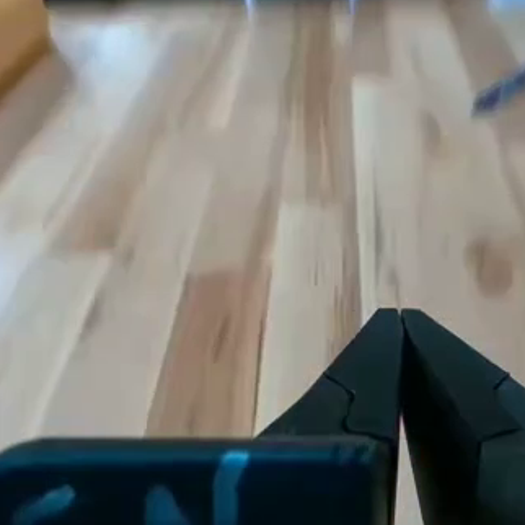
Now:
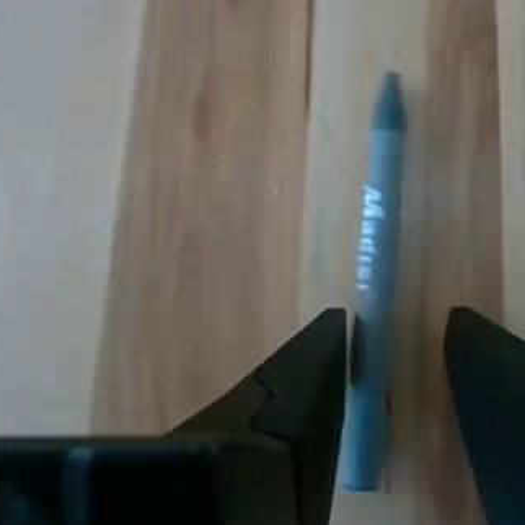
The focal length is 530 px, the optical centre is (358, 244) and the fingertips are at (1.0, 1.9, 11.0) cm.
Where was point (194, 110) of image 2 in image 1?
[188, 413]
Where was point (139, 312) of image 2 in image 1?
out of view
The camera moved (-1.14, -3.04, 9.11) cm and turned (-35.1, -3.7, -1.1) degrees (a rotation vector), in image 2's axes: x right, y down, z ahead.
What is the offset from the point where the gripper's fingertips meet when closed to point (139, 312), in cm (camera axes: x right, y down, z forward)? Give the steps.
Same point in image 1: out of view, so can't triangulate
Depth by eye ≈ 11.4 cm
Right of the camera = (x - centre x) · depth / focal length = (139 - 358) · 11.4 / 530 = -4.7 cm
Down from the camera = (y - centre y) · depth / focal length = (312 - 244) · 11.4 / 530 = 1.5 cm
Offset = (right, down, depth) - fingertips = (-4.7, 1.5, 11.4) - (1.0, 1.9, 11.0) = (-5.7, -0.4, 0.4) cm
Would closing now pinch that exact spot? no
